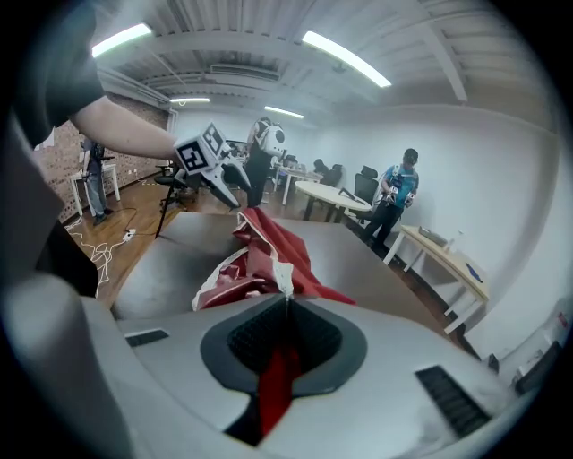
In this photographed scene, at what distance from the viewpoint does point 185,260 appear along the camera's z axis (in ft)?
0.94

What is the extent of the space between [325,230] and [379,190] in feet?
7.69

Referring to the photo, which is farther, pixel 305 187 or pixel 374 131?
pixel 374 131

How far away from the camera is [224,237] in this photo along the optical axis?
405 mm

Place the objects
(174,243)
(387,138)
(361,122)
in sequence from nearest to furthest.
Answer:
(174,243), (387,138), (361,122)

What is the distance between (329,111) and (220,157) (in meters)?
4.48

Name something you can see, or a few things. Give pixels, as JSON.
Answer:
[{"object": "tablecloth", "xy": [263, 255]}]

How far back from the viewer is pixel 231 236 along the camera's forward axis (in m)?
0.42

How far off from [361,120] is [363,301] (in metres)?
3.71

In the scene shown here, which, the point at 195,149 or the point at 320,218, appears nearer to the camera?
the point at 195,149

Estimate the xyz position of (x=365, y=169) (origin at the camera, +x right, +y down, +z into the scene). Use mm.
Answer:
(1398, -995, 2114)

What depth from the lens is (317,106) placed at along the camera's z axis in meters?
3.03

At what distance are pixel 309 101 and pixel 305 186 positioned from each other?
3.31 metres

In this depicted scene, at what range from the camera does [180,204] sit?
202.9 centimetres

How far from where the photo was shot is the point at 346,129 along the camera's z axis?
114.03 inches

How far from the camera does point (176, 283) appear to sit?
0.753 ft

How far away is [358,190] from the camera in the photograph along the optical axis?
221.1cm

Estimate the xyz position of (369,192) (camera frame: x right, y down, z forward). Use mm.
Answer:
(1498, -610, 2213)
